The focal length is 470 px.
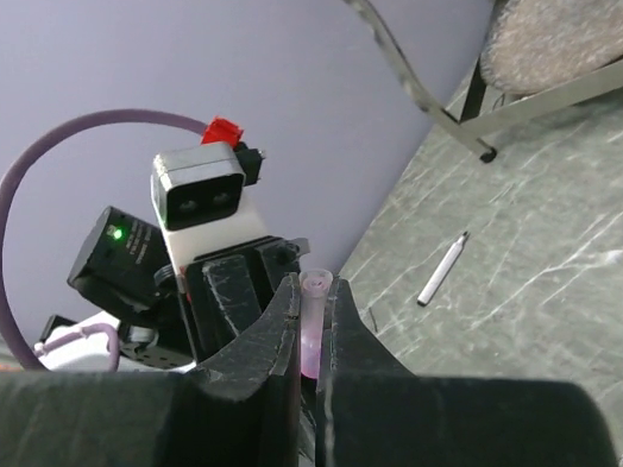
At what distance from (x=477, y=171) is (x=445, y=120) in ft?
0.33

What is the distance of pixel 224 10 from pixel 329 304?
2.044 ft

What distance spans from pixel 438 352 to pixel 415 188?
27.2cm

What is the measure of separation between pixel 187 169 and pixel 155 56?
0.48m

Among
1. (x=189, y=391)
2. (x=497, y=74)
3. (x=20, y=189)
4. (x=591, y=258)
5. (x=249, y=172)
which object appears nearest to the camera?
(x=189, y=391)

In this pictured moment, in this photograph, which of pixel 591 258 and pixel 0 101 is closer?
pixel 591 258

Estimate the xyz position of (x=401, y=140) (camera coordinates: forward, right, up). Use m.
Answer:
(0.781, 0.151, 0.156)

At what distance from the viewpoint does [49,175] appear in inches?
25.78

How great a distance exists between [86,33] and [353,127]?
0.39 meters

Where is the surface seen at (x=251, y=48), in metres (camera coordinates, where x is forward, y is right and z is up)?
(0.663, -0.085, 0.263)

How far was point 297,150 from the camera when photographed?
0.74 meters

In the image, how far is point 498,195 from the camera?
1.860ft

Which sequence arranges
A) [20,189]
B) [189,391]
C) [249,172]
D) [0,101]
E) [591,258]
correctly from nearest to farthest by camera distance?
[189,391]
[249,172]
[591,258]
[0,101]
[20,189]

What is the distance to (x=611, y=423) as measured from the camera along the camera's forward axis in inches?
14.29

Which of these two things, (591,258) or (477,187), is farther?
(477,187)

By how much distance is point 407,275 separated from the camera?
0.65m

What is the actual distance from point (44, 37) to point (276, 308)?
63.6cm

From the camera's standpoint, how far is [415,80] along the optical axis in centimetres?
53.4

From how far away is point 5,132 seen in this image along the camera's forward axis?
0.62 meters

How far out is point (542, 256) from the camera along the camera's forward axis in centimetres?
47.9

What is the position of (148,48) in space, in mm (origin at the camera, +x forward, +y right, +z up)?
(629, -218, 248)

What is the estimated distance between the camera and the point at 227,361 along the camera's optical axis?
83mm

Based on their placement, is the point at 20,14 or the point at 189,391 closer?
the point at 189,391
